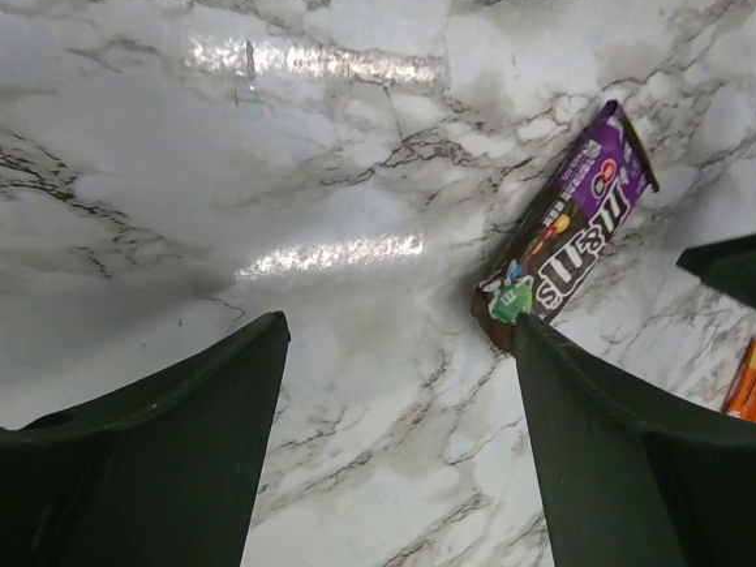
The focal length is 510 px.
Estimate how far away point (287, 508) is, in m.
0.206
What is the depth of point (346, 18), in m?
0.163
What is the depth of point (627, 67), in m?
0.254
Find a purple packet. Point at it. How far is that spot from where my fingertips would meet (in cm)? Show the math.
Where the fingertips would meet: at (398, 324), depth ≈ 14.9 cm
Purple packet: at (589, 198), depth ≈ 23.5 cm
Forward = object depth - fingertip depth = 23.5 - 14.9 = 8.6 cm
Right of the fingertips ≈ 8.5 cm
Down from the fingertips ≈ -4.7 cm
Distance = sqrt(forward^2 + right^2 + down^2) = sqrt(8.6^2 + 8.5^2 + (-4.7)^2) = 13.0 cm
